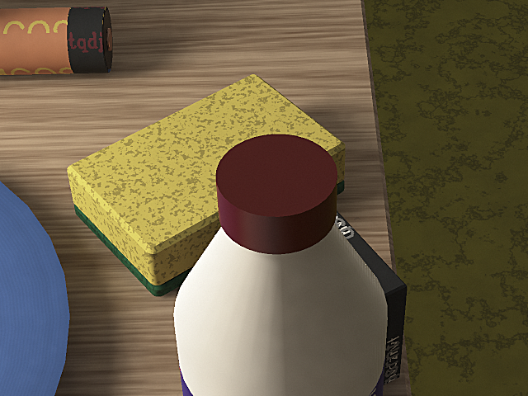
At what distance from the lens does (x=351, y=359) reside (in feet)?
1.001

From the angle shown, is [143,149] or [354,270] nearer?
[354,270]

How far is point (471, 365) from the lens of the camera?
147.0 cm

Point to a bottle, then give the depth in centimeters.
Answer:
(280, 285), 29.2 centimeters

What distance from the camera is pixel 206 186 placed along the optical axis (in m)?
0.489

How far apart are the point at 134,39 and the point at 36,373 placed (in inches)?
9.08

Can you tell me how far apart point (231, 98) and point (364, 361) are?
0.242 meters

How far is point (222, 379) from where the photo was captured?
1.000 ft

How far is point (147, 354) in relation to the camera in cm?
46.2

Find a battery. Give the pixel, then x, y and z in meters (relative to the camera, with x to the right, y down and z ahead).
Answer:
(55, 40), at (-0.102, -0.077, 0.569)

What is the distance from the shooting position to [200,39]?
2.005 feet

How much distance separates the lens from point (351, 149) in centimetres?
54.5

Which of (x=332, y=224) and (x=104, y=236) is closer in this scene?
(x=332, y=224)

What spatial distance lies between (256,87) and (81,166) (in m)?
0.090

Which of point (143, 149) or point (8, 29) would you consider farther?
point (8, 29)

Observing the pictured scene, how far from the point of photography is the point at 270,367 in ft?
0.982

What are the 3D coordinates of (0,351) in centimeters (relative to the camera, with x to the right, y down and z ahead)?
(-10.1, 5.9, 45.0)

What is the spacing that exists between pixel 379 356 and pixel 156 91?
11.56 inches

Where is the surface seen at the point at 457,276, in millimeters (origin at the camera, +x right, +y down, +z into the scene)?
(262, 106, 1579)
